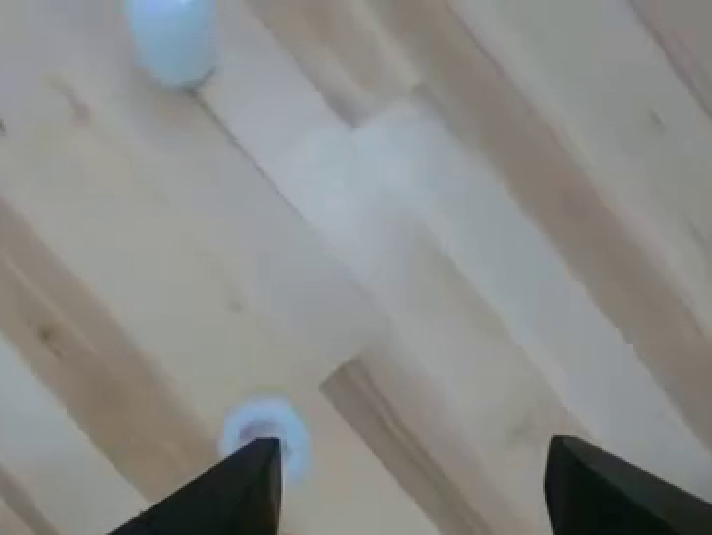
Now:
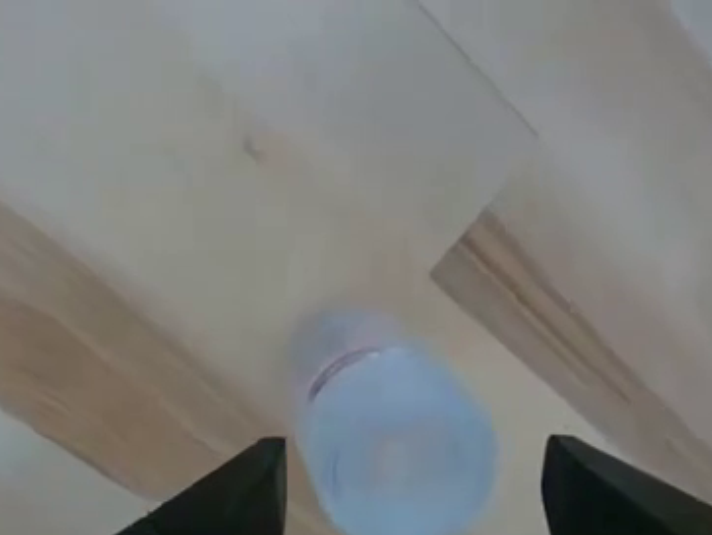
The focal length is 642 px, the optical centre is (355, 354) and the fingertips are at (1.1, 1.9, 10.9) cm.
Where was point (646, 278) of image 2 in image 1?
[452, 414]
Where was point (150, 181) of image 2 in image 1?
[183, 315]
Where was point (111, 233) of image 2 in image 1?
[158, 338]
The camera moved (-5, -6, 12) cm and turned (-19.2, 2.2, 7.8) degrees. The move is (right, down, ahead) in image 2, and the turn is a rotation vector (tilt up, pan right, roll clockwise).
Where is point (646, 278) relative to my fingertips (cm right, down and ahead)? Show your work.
In image 1: (452, 414)
Lens distortion: small
Without the rotation = (452, 414) rotated by (19.2, -2.2, -7.8) degrees = (422, 184)
Disparity in x = 422 - 646 = -224 px
Pixels from centre = 422 - 355 = 67 px
Depth = (focal length * move right - pixels from centre * move ahead) / disparity = (642 * (-5) - 67 * 12) / (-224) = (-3210 - 804) / (-224) = -4014 / (-224) = 17.9 cm
Right of the camera = (x - centre x) * depth / focal length = (646 - 355) * 17.9 / 642 = 8.1 cm
Down from the camera = (y - centre y) * depth / focal length = (278 - 354) * 17.9 / 642 = -2.1 cm
From the fingertips = (right, down, depth) - fingertips = (8.1, -2.1, 17.9) - (1.1, 1.9, 10.9) = (7.0, -4.0, 7.0) cm
Between the fingers? no
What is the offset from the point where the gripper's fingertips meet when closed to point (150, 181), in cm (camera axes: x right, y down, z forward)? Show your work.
In image 1: (183, 315)
Lens distortion: small
Without the rotation = (183, 315) rotated by (19.2, -2.2, -7.8) degrees = (122, 113)
Disparity in y = 113 - 181 = -68 px
Pixels from centre = 113 - 354 = -241 px
Depth = (focal length * move down - pixels from centre * move ahead) / disparity = (642 * (-6) - (-241) * 12) / (-68) = (-3852 - (-2892)) / (-68) = -960 / (-68) = 14.1 cm
Right of the camera = (x - centre x) * depth / focal length = (150 - 355) * 14.1 / 642 = -4.5 cm
Down from the camera = (y - centre y) * depth / focal length = (181 - 354) * 14.1 / 642 = -3.8 cm
From the fingertips = (right, down, depth) - fingertips = (-4.5, -3.8, 14.1) - (1.1, 1.9, 10.9) = (-5.6, -5.7, 3.2) cm
Between the fingers? no
